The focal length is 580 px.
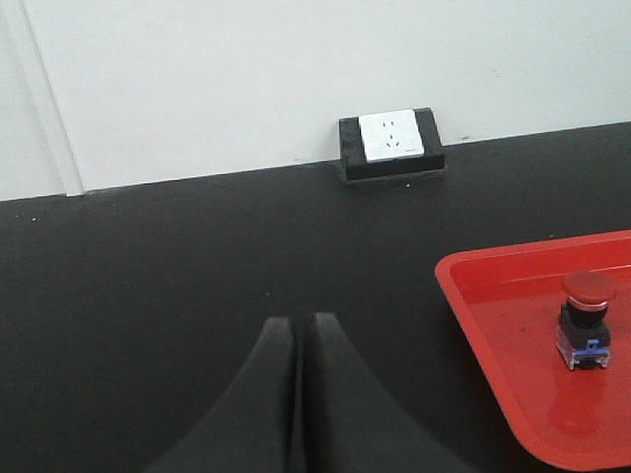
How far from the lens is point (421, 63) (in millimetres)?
857

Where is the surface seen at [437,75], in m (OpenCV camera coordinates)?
(0.185, -0.245, 0.869)

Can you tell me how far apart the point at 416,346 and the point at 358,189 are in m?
0.340

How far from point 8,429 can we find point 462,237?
49.4 cm

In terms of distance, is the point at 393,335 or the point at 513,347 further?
the point at 393,335

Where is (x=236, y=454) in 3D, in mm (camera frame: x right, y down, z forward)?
(-9, 26, 69)

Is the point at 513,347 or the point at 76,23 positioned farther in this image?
the point at 76,23

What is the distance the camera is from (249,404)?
0.268 feet

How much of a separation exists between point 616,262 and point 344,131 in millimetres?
422

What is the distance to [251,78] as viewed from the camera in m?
0.850

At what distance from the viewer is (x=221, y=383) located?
50.9 centimetres

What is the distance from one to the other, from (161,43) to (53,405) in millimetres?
526

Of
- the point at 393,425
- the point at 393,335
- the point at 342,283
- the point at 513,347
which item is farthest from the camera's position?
the point at 342,283

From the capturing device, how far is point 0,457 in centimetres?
46.3

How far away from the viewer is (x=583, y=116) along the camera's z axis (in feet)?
3.013

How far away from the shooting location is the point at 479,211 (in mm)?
726

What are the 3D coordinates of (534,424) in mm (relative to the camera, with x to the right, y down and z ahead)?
(159, 137, 433)

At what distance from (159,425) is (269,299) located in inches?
6.99

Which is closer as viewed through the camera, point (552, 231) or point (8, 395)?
point (8, 395)

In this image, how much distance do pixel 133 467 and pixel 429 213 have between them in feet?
1.497

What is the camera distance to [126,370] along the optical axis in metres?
0.536

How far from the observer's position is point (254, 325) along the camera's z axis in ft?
1.888

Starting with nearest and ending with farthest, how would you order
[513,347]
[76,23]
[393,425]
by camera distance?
[393,425] < [513,347] < [76,23]
